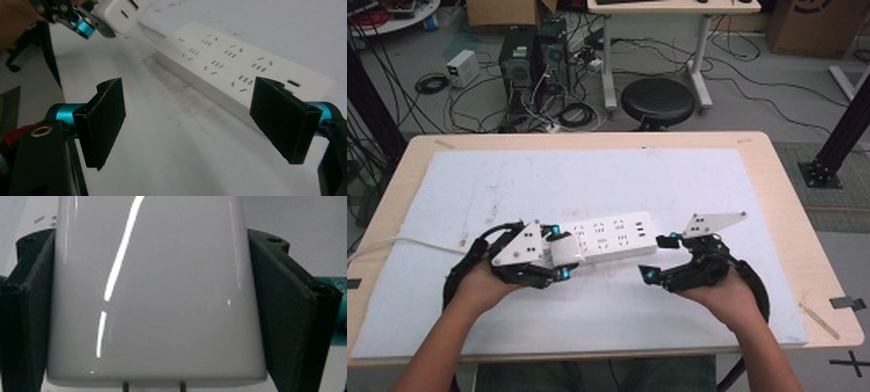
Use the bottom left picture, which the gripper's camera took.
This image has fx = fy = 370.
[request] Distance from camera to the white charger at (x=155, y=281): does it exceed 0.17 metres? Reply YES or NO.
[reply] NO.
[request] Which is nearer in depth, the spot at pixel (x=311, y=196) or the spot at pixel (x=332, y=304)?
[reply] spot at pixel (x=332, y=304)
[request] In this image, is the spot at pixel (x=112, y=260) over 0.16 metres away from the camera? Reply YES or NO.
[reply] NO.
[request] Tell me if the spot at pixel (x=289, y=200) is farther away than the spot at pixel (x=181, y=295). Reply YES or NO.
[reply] YES.
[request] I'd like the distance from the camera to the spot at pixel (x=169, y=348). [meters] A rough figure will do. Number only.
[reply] 0.08
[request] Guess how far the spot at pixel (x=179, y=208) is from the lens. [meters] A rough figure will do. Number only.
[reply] 0.09
